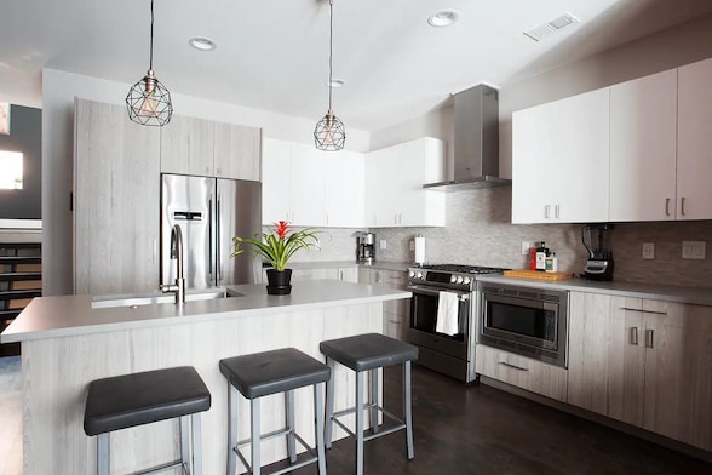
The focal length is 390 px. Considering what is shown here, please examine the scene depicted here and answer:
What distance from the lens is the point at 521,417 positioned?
2778 millimetres

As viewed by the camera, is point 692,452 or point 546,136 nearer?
point 692,452

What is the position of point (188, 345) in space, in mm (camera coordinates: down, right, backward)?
(529, -817, -1891)

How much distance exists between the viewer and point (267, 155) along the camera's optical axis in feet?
14.6

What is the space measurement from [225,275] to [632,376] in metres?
3.32

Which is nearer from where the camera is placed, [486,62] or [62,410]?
[62,410]

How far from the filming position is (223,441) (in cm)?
199

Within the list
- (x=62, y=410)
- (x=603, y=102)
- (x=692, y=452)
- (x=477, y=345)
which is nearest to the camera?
(x=62, y=410)

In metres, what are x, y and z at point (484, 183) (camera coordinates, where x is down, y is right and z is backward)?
(-0.50, 1.21, -3.70)

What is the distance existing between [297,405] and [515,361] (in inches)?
71.9

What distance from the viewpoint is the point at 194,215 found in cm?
368

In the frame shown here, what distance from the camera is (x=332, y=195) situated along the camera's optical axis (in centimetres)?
492

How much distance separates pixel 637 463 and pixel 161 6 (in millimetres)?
3943

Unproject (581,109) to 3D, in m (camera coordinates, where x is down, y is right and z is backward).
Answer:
(-0.95, 1.68, -2.97)

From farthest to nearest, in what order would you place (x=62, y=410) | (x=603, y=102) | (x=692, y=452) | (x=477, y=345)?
(x=477, y=345) → (x=603, y=102) → (x=692, y=452) → (x=62, y=410)

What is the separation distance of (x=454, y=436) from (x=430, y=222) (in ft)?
7.68

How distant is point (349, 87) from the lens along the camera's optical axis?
12.8 feet

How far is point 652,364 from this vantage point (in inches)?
94.5

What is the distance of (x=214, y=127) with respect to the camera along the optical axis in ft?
12.6

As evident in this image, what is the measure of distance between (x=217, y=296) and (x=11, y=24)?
2.40 meters

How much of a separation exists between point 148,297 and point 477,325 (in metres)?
2.56

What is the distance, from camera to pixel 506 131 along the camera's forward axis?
3.85m

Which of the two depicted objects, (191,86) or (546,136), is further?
(191,86)
